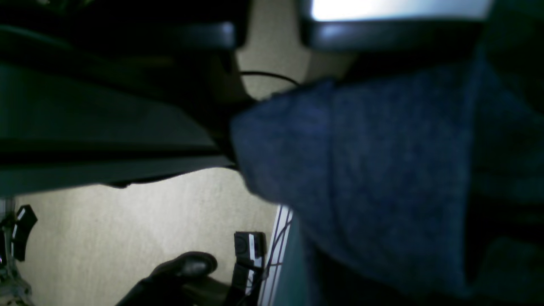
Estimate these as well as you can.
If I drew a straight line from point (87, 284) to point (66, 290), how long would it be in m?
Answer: 0.11 m
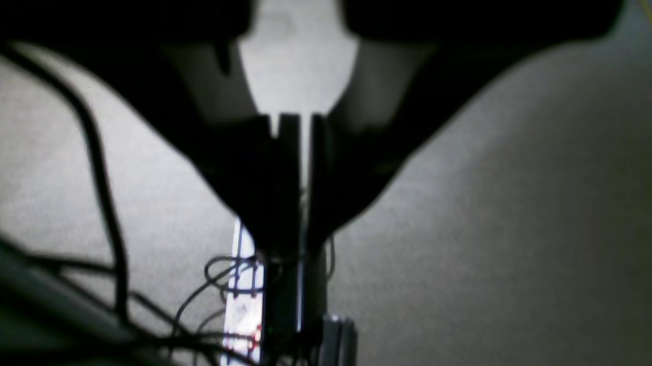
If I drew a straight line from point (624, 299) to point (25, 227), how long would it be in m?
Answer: 1.37 m
